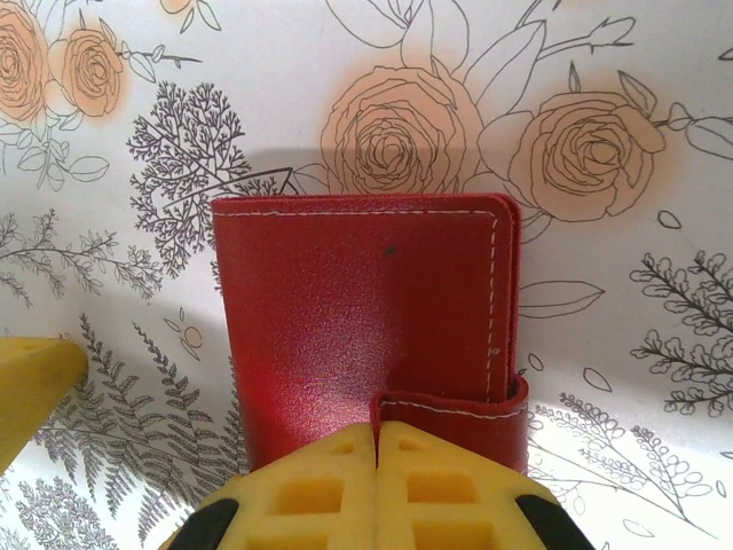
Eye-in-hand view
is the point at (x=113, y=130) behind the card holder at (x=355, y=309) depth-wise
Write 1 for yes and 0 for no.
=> 1
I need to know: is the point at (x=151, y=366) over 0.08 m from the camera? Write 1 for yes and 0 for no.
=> 1
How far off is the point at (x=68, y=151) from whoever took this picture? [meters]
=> 0.153 m.
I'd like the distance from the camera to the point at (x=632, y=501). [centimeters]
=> 10.1 cm.
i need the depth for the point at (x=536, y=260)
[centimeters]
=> 9.8 cm.
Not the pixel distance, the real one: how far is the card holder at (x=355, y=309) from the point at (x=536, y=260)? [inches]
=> 1.6 in.
